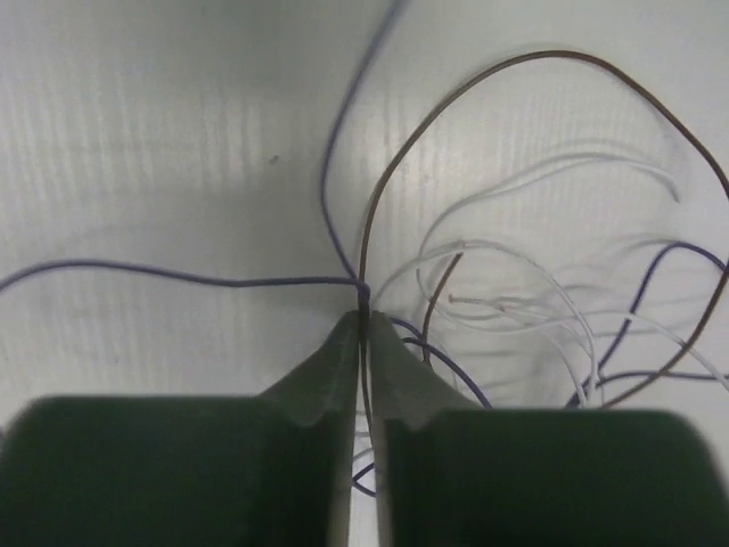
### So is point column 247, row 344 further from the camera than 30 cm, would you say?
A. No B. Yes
A. No

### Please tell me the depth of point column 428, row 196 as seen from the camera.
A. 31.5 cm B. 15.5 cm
B. 15.5 cm

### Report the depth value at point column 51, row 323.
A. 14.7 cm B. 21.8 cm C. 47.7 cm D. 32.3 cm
A. 14.7 cm

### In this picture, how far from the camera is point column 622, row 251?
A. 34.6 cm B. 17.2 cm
B. 17.2 cm

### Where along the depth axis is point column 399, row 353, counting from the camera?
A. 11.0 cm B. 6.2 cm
A. 11.0 cm

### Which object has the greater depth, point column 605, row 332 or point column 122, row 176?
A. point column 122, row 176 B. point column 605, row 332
B. point column 605, row 332

